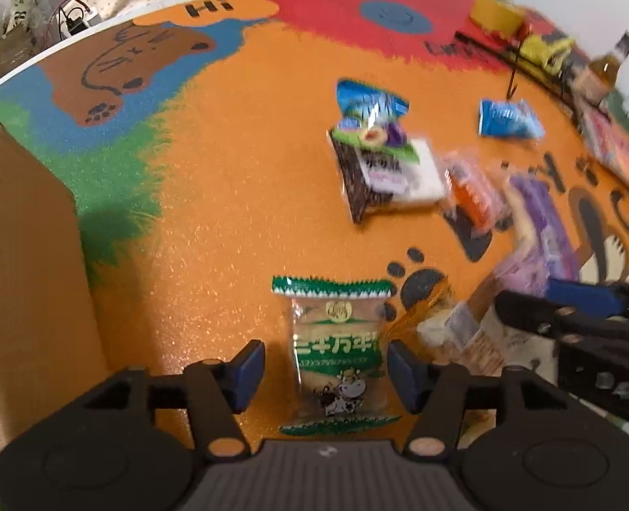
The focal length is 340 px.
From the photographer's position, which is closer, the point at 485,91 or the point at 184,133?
the point at 184,133

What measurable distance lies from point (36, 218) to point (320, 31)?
1.024 ft

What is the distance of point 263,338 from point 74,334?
0.327ft

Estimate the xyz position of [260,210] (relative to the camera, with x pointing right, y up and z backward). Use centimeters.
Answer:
(-3.4, 2.8, -21.1)

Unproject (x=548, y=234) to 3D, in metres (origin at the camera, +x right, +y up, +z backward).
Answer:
(0.165, 0.016, -0.200)

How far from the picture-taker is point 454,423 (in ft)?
0.215

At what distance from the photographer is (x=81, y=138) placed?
0.713ft

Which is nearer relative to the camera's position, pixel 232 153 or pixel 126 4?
pixel 232 153

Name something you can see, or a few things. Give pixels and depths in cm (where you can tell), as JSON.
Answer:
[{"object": "green-edged snack packet", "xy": [337, 356], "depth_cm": 15.9}, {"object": "orange table mat", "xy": [239, 198], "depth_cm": 21.3}, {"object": "open cardboard box", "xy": [23, 281]}]

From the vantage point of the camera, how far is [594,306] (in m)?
0.133

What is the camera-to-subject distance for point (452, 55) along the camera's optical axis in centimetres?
32.2

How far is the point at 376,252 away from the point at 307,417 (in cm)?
10.8

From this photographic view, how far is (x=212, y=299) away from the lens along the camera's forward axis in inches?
7.32

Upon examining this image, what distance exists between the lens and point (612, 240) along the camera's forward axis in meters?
0.256

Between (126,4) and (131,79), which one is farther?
(126,4)

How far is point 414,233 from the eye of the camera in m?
0.220

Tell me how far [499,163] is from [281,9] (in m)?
0.286

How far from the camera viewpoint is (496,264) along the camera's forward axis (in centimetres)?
22.0
